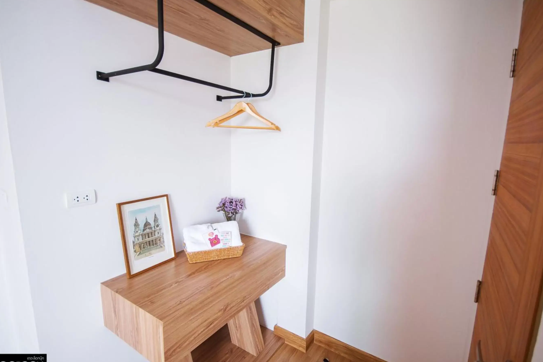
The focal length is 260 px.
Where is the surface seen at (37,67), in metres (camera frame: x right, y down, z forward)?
(-1.00, -0.48, 1.10)

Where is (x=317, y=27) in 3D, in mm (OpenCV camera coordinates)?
(287, -962, 1635)

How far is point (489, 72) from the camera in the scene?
1.31 metres

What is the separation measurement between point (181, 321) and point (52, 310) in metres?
0.62

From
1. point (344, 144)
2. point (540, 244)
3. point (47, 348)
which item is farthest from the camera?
point (344, 144)

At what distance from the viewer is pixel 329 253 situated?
189cm

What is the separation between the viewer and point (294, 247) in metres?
1.89

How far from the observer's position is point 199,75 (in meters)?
1.80

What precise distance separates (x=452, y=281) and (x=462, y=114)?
945 millimetres

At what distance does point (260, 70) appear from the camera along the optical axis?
6.29 ft

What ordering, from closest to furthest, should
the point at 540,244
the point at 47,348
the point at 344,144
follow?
the point at 540,244, the point at 47,348, the point at 344,144

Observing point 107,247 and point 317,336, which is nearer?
point 107,247

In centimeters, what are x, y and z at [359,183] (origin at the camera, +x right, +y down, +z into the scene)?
(58, 2, 171)

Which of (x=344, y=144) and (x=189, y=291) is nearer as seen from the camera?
(x=189, y=291)

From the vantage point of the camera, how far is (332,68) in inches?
68.7

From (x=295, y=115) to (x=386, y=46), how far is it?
671 millimetres

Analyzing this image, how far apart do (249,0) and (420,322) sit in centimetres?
208

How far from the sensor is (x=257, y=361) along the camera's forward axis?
5.98 feet

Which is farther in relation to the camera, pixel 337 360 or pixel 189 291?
pixel 337 360

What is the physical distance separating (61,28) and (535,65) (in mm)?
1804

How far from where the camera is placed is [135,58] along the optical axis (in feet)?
4.73

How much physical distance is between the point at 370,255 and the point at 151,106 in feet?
5.51

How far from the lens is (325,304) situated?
77.4 inches
